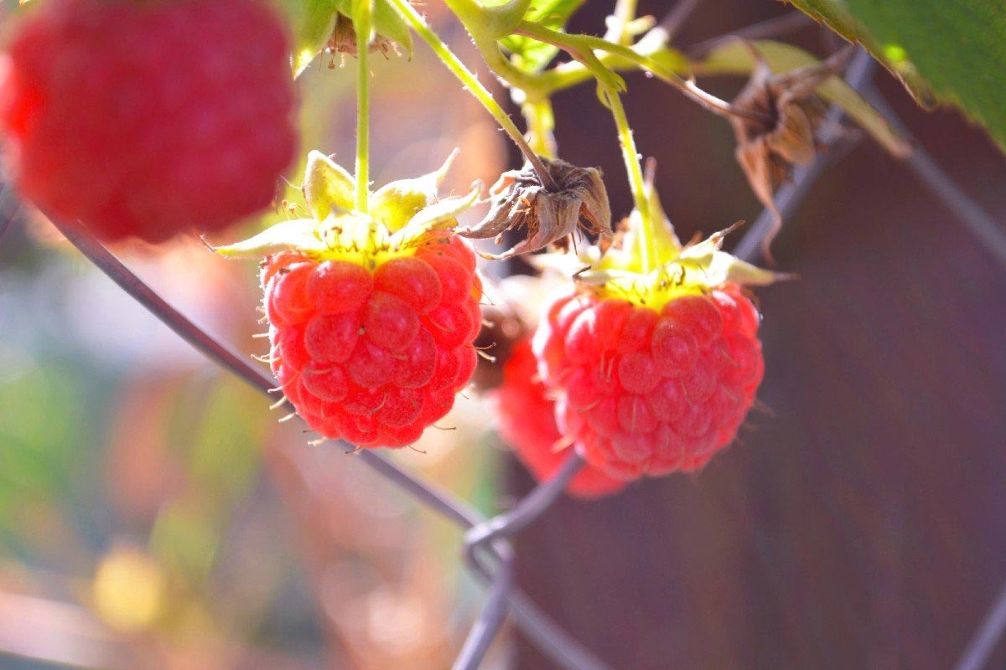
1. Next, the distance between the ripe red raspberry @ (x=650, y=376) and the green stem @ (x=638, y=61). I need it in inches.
roughly 1.1 in
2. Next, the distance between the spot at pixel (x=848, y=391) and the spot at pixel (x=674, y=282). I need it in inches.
roughly 2.4 in
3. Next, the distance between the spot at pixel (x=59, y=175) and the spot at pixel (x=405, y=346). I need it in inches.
roughly 1.3 in
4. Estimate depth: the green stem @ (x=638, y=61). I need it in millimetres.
roughly 117 mm
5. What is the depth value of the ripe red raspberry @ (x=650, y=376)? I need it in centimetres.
roughly 12.0 cm
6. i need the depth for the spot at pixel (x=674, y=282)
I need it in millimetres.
roughly 124 mm
